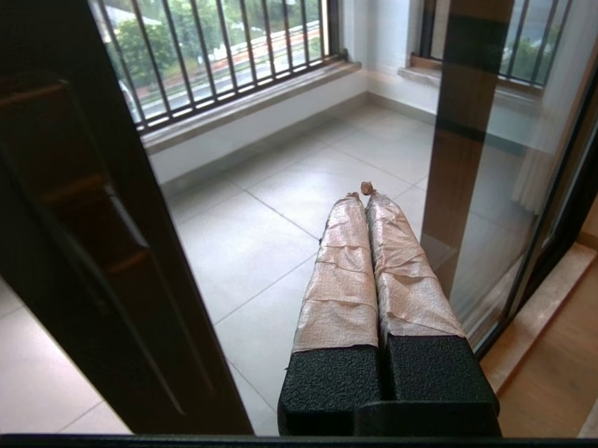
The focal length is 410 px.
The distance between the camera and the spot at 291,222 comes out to 1.9 m.
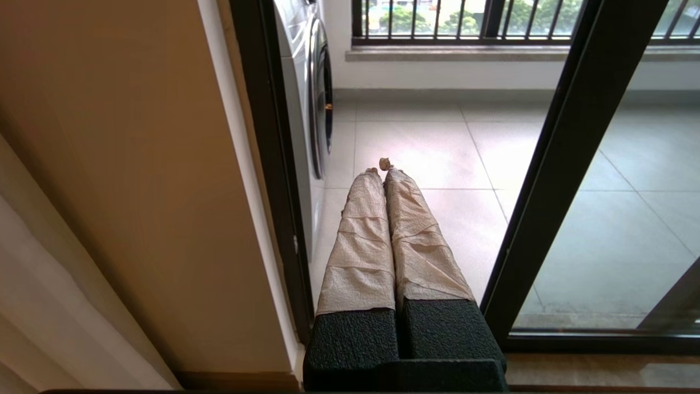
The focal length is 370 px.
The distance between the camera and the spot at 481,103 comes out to 2.1 m.
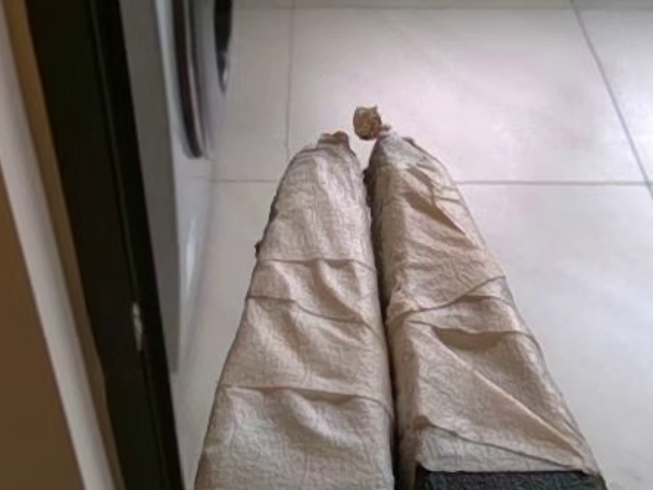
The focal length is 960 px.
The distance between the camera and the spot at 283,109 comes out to 1.7 m.
